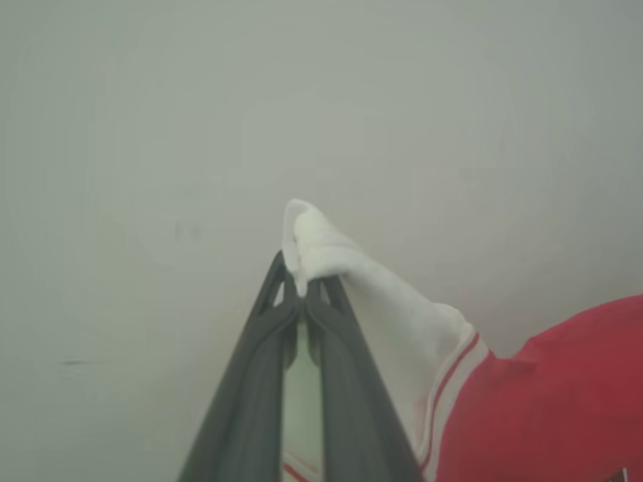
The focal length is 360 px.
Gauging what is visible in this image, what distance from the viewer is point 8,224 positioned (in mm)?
263

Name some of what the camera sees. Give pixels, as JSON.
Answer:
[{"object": "white sleeve", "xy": [376, 303]}]

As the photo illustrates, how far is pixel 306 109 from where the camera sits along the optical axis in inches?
11.25

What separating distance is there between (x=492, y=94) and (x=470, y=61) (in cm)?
3.7

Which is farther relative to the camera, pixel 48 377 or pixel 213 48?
pixel 48 377

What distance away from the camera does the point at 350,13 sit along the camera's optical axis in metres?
0.276

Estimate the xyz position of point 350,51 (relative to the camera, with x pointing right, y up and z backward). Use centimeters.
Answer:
(2.4, 15.2, -28.2)

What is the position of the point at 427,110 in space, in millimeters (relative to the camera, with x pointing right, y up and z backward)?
(92, 114, -308)

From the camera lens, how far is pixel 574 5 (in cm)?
32.3

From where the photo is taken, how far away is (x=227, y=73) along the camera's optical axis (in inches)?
10.51

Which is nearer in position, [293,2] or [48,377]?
[293,2]

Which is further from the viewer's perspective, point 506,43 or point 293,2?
point 506,43

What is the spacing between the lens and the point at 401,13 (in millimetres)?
284

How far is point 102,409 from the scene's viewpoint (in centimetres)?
32.0

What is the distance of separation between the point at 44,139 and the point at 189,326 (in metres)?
0.184

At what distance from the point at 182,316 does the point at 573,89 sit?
0.427 metres

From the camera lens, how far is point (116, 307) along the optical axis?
298 millimetres

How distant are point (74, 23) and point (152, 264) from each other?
7.25 inches
